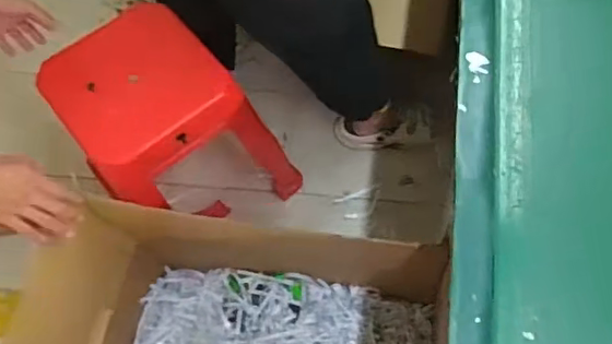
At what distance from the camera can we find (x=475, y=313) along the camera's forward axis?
28.31 inches

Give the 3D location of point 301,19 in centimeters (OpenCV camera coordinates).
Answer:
(-0.4, -35.9, 145.5)

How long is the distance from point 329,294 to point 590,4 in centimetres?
82.1

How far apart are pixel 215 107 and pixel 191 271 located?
1.457 ft

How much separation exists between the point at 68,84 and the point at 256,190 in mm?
489

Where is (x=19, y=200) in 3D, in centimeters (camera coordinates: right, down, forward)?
(-39.2, 3.9, 95.2)

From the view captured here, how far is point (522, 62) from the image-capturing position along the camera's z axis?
0.850 m

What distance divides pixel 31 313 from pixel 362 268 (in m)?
0.660

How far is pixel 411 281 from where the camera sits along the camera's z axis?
1.406 m

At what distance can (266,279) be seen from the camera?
55.31 inches

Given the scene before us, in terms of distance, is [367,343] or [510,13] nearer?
[510,13]

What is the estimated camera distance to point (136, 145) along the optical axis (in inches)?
47.69

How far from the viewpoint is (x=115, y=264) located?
1248 millimetres

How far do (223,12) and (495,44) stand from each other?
724mm

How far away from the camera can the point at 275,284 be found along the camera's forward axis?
1397 mm

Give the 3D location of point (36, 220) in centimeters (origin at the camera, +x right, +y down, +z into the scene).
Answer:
(-37.4, 6.8, 96.6)

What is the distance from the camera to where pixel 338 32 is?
147.7cm

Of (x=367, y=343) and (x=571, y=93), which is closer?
(x=571, y=93)

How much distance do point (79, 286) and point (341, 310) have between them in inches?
20.83

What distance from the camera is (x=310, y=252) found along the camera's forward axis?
1.402 m
